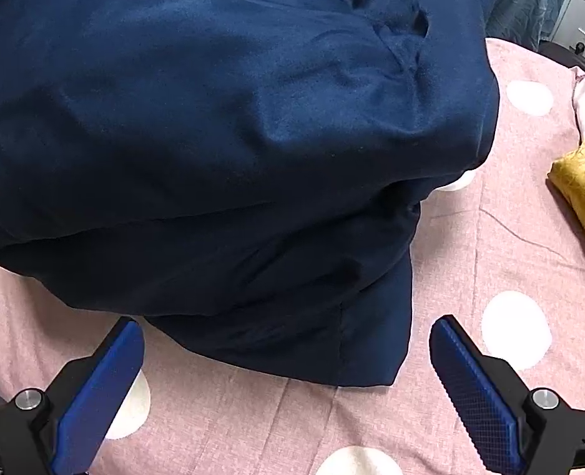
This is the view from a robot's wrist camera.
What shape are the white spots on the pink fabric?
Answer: The white spots are round.
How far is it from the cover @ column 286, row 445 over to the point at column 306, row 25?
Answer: 265 mm
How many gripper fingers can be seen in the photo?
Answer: Two fingers.
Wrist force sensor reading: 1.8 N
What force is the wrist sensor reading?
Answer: The wrist force sensor reads 1.8 N.
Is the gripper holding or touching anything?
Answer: The gripper doesn't appear to be holding anything; its jaws are open.
